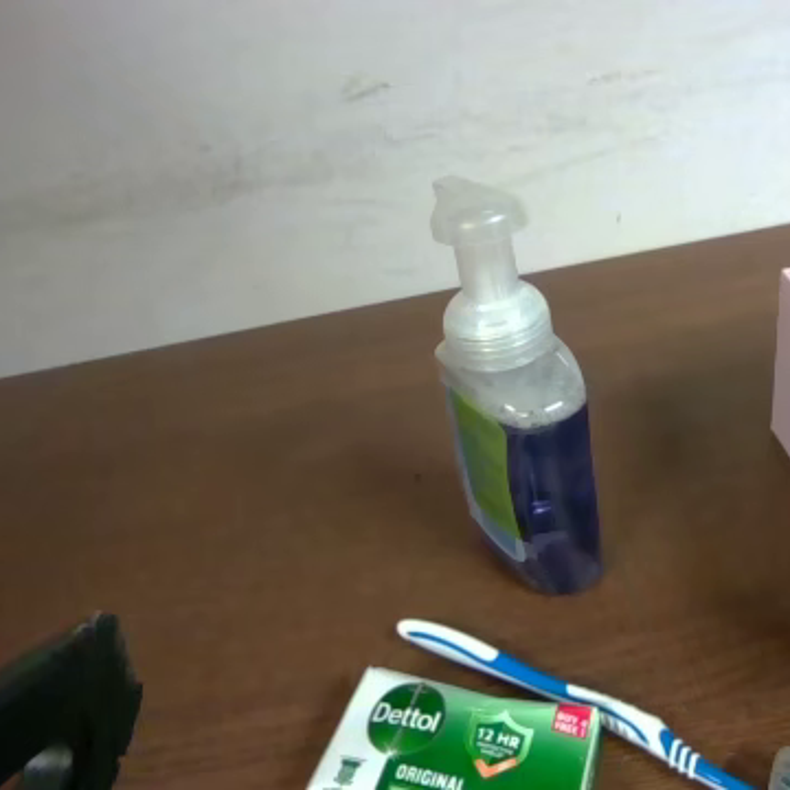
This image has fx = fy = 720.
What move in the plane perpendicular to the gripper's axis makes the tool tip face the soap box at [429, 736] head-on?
Left 1.7 cm and down 13.2 cm
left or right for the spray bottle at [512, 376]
Right
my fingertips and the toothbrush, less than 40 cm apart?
Yes
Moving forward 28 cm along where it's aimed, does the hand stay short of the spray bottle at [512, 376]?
No
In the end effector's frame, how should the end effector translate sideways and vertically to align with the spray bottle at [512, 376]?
Right 1.1 cm and down 3.5 cm
